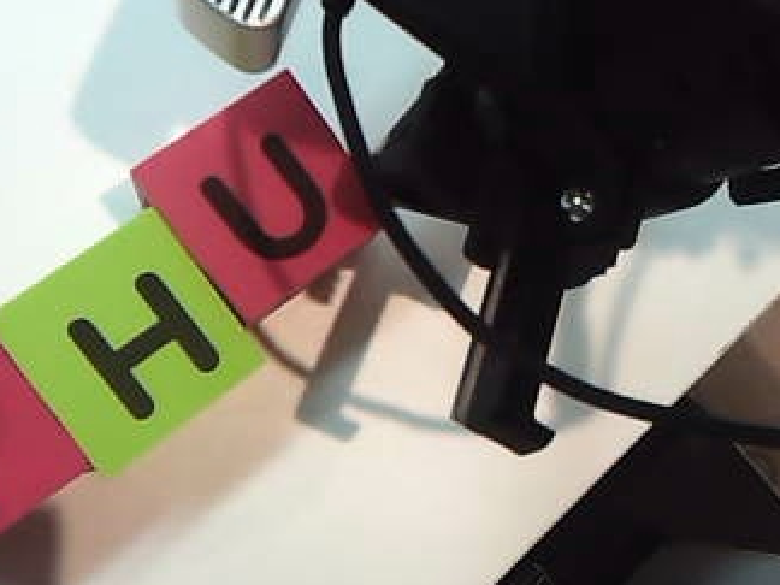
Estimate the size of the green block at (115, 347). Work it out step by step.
True size ≈ 5.0 cm
Edges: (47, 398), (207, 279)
Size in the image = √((207 − 47)² + (398 − 279)²) = 199 px
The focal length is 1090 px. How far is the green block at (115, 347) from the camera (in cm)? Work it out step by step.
Depth = focal length × true size / size in the image = 1090 × 5.0 / 199 = 27.4 cm
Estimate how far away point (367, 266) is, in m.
0.352
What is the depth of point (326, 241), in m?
0.299
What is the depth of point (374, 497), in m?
0.345
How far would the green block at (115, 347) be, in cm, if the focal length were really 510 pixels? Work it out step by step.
Depth = focal length × true size / size in the image = 510 × 5.0 / 199 = 12.8 cm
